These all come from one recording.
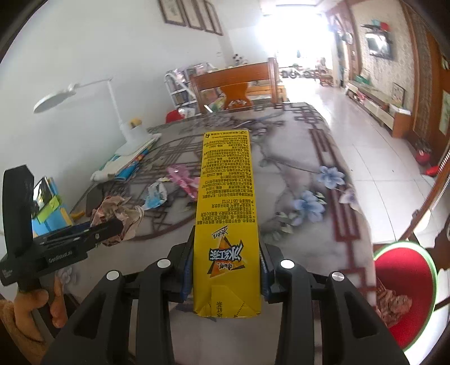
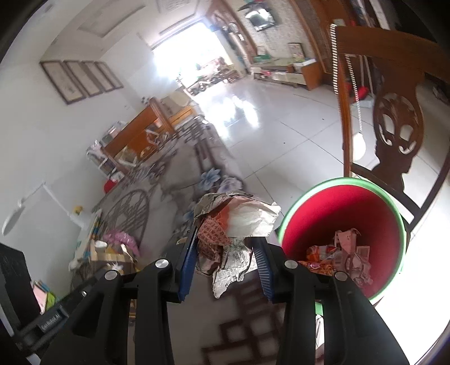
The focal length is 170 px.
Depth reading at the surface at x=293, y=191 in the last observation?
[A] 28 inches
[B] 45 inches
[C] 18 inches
B
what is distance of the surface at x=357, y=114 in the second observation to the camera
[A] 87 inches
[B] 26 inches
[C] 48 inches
C
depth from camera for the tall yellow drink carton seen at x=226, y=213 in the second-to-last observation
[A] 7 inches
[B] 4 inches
B
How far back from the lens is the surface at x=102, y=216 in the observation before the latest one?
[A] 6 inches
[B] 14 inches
A
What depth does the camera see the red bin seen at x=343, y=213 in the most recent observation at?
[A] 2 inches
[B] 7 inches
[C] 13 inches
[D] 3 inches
C
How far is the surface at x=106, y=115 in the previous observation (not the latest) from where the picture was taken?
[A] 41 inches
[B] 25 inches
B
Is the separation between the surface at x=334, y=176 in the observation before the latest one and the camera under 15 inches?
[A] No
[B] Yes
B
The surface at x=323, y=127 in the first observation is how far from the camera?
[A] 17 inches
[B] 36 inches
A
